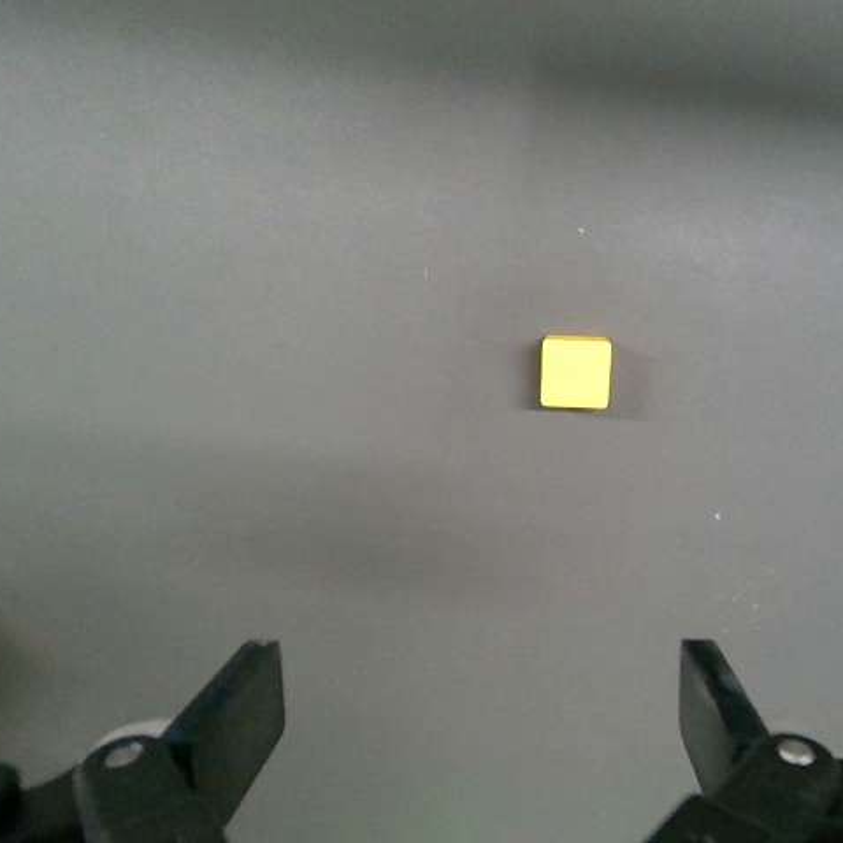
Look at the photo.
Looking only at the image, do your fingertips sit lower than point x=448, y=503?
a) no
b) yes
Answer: b
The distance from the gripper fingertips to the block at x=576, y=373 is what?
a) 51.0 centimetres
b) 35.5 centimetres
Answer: b
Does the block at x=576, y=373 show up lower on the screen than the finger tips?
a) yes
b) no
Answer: b
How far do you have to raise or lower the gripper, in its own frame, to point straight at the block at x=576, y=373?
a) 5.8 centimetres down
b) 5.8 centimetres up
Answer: b
